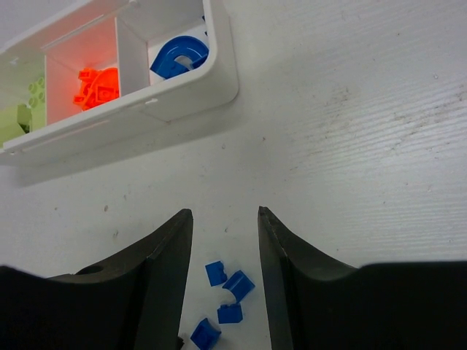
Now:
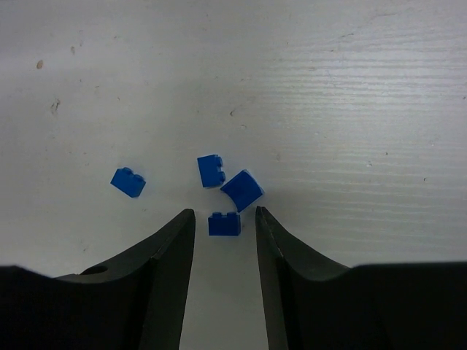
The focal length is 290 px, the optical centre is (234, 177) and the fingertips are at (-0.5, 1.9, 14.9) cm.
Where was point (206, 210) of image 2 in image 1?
[215, 305]
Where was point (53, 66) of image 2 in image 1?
[114, 208]
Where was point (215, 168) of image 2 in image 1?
[219, 272]
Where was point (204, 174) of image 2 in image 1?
[211, 277]
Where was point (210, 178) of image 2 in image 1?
[216, 279]
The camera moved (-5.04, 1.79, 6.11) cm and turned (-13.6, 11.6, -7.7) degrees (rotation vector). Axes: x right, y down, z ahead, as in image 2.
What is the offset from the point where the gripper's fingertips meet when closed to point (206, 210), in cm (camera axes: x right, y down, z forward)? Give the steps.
Same point in image 1: (215, 305)
Lens distortion: small
Without the rotation = (215, 305) rotated by (13.6, -11.6, 7.7) degrees = (146, 225)
Parallax in x = 146 − 206 = -60 px
Pixels from centre = 146 − 234 = -88 px
Depth = (focal length × move right − pixels from centre × move ahead) ÷ parallax = (290 × (-5.04) − (-88) × 6.11) ÷ (-60) = (-1461.6 − (-537.68)) ÷ (-60) = -923.92 ÷ (-60) = 15.4 cm
Right of the camera = (x − centre x) × depth ÷ focal length = (206 − 234) × 15.4 ÷ 290 = -1.5 cm
Down from the camera = (y − centre y) × depth ÷ focal length = (210 − 177) × 15.4 ÷ 290 = 1.8 cm
Offset = (right, down, depth) − fingertips = (-1.5, 1.8, 15.4) − (-0.5, 1.9, 14.9) = (-1.0, -0.1, 0.5) cm
Between the fingers? yes
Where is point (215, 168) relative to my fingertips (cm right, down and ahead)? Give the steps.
Same point in image 1: (219, 272)
Lens distortion: small
Without the rotation = (219, 272) rotated by (13.6, -11.6, 7.7) degrees = (153, 195)
Parallax in x = 153 − 215 = -62 px
Pixels from centre = 153 − 234 = -81 px
Depth = (focal length × move right − pixels from centre × move ahead) ÷ parallax = (290 × (-5.04) − (-81) × 6.11) ÷ (-62) = (-1461.6 − (-494.91)) ÷ (-62) = -966.69 ÷ (-62) = 15.6 cm
Right of the camera = (x − centre x) × depth ÷ focal length = (215 − 234) × 15.6 ÷ 290 = -1.0 cm
Down from the camera = (y − centre y) × depth ÷ focal length = (168 − 177) × 15.6 ÷ 290 = -0.5 cm
Offset = (right, down, depth) − fingertips = (-1.0, -0.5, 15.6) − (-0.5, 1.9, 14.9) = (-0.5, -2.4, 0.7) cm
Between the fingers? no
